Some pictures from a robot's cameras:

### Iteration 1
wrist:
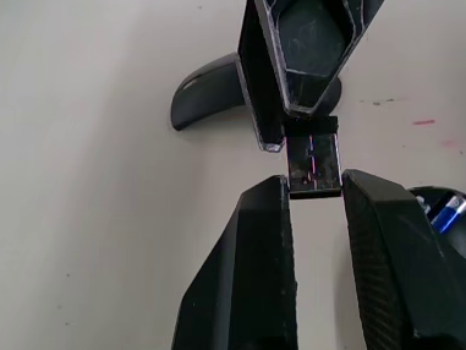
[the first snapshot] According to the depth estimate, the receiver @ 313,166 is 4 inches from the camera.
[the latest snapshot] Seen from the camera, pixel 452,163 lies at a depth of 9 inches.

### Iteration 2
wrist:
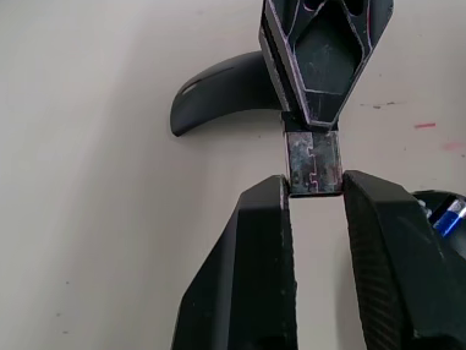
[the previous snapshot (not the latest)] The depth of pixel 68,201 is 12 inches.
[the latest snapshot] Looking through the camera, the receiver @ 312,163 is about 4 inches away.
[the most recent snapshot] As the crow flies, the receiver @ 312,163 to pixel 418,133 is 7 inches.
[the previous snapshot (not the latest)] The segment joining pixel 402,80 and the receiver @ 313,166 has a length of 8 inches.
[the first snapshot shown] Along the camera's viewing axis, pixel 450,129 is 10 inches out.
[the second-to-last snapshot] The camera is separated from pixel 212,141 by 12 inches.
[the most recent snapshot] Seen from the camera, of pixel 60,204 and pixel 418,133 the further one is pixel 60,204.
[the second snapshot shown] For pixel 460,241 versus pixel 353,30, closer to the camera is pixel 353,30.
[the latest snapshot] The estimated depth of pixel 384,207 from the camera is 3 inches.
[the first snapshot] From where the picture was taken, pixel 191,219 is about 10 inches away.
